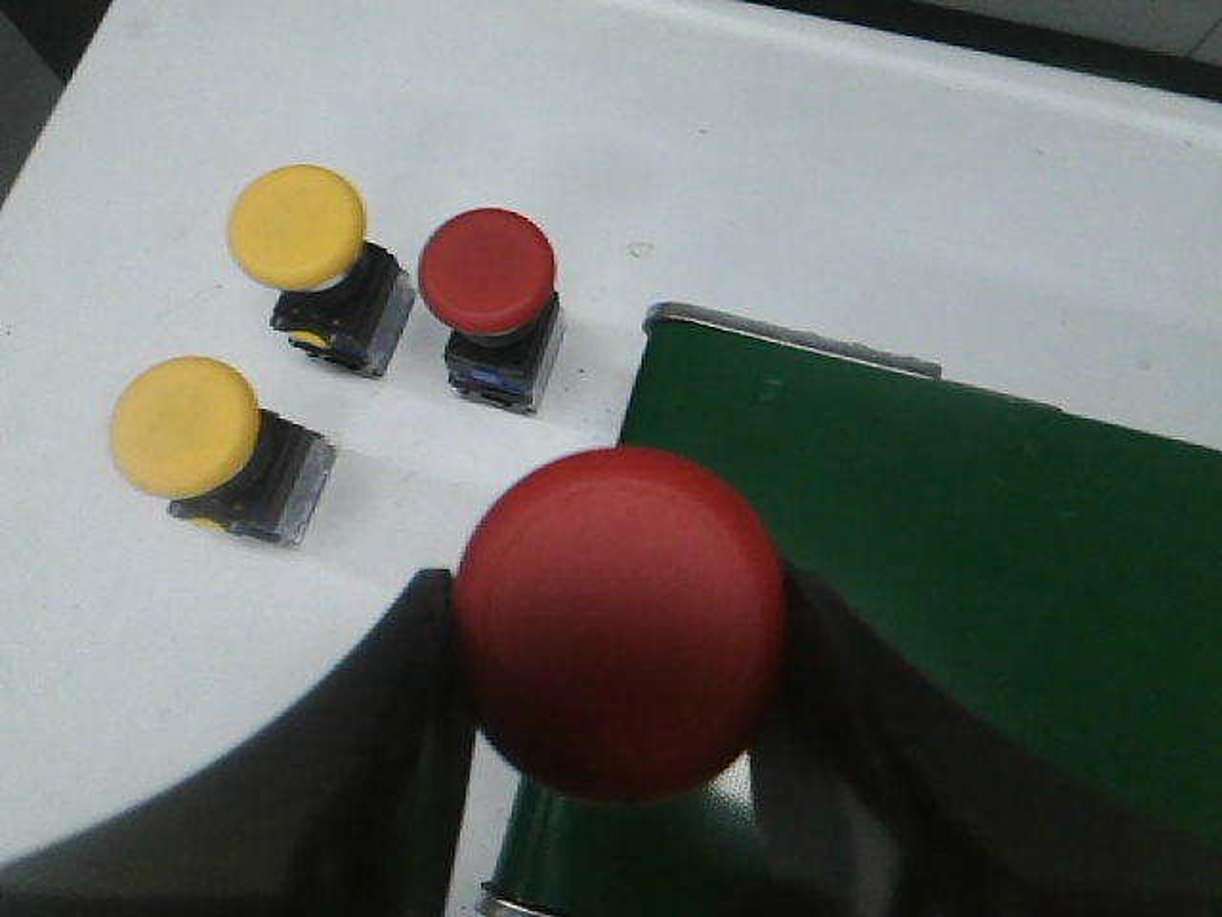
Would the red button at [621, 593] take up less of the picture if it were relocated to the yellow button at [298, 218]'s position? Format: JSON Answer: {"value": "yes"}
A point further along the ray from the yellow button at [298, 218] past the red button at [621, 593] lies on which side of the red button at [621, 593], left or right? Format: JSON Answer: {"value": "right"}
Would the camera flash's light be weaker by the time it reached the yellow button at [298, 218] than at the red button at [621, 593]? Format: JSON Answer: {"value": "yes"}
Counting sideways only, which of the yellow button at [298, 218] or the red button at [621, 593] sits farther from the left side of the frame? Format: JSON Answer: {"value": "the red button"}
